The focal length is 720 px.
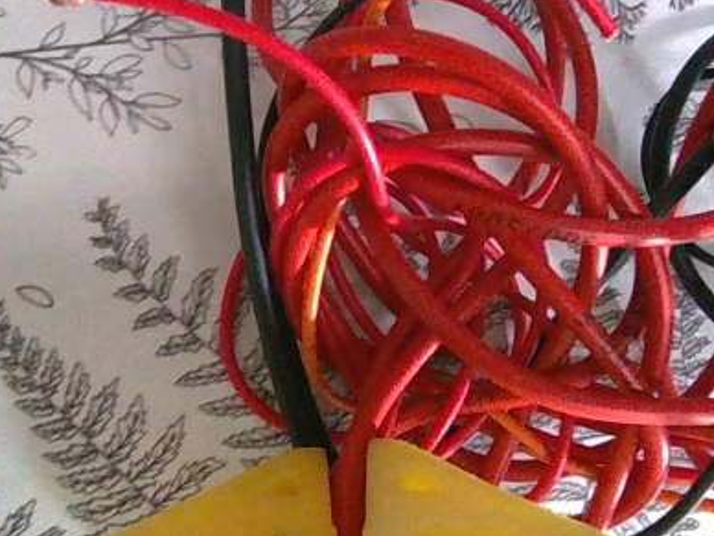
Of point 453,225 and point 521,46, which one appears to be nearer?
point 453,225

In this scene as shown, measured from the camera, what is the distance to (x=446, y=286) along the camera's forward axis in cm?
9.4

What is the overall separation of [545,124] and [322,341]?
0.134 feet

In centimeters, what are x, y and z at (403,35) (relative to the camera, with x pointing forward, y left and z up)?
(8.5, -0.6, 2.8)

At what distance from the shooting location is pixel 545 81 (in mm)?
118

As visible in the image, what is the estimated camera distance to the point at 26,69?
100 millimetres

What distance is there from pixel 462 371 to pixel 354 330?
0.02 meters

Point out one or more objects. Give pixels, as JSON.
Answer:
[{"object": "red cable", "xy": [391, 369]}]

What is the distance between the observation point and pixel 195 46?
0.350 feet

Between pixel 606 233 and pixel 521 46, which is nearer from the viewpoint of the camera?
pixel 606 233

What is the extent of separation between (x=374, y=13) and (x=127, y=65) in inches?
1.50

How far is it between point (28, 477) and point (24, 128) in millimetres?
48

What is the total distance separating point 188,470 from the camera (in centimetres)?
10.2

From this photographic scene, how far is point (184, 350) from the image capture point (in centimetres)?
10.3

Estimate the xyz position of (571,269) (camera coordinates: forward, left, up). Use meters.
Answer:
(0.117, -0.034, 0.000)

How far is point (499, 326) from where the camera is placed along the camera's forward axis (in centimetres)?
11.0

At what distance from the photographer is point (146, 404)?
101 millimetres
